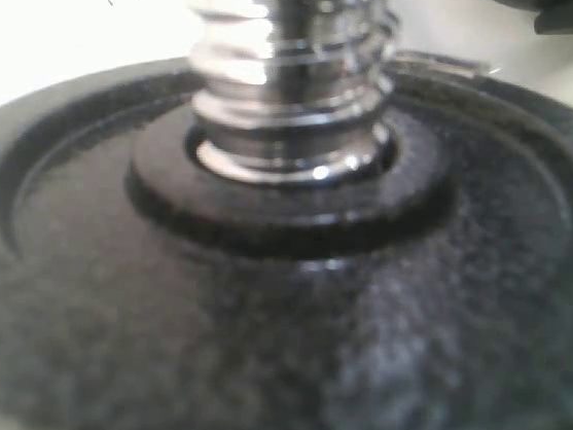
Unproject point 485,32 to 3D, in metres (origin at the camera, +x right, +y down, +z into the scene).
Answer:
(0.073, -0.067, 0.186)

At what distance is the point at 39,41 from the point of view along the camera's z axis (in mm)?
181

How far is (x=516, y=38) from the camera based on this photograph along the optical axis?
0.19 meters

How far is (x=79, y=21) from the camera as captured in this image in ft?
0.59

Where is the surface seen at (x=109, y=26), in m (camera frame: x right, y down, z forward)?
(-0.064, -0.068, 0.182)

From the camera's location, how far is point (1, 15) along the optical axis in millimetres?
179

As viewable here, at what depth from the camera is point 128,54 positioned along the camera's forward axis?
182 millimetres

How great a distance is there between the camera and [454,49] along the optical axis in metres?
0.19

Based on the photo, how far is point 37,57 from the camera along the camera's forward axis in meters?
0.18

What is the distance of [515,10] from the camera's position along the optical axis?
7.37 inches

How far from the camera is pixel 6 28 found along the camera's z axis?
180mm
